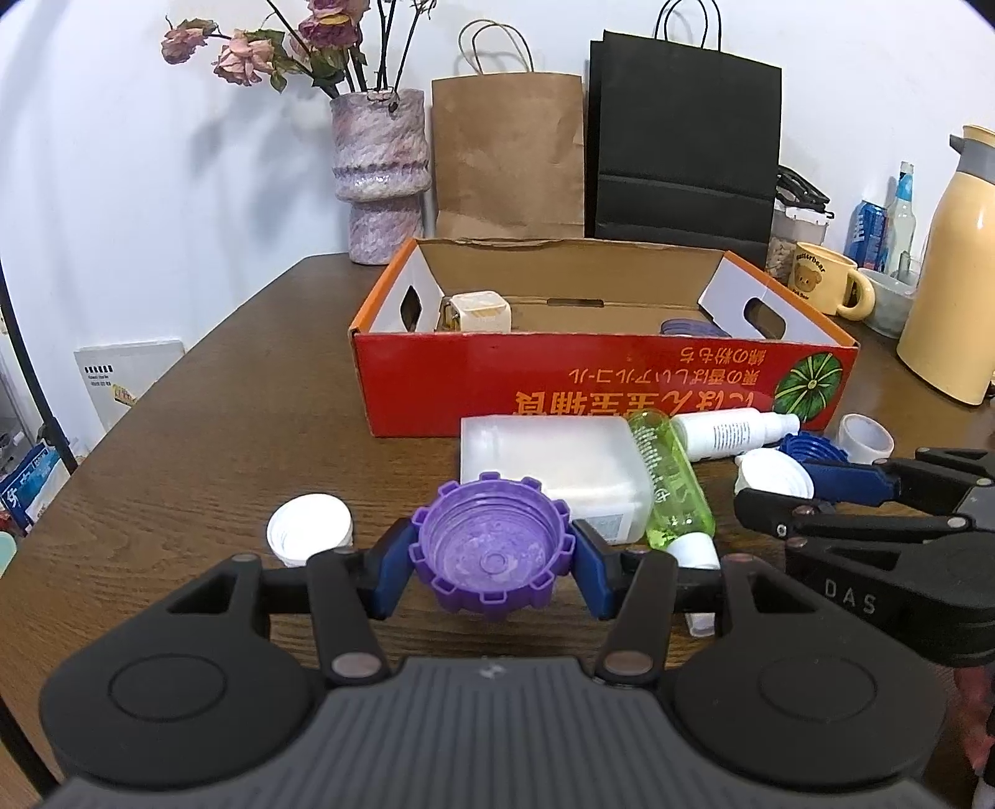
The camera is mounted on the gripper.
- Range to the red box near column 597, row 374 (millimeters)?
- Its depth is about 253mm.
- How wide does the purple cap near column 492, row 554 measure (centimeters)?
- Best guess: 4.9cm.
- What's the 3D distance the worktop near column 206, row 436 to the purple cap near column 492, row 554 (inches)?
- I get 9.8in.
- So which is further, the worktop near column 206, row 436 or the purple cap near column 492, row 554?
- I think the worktop.
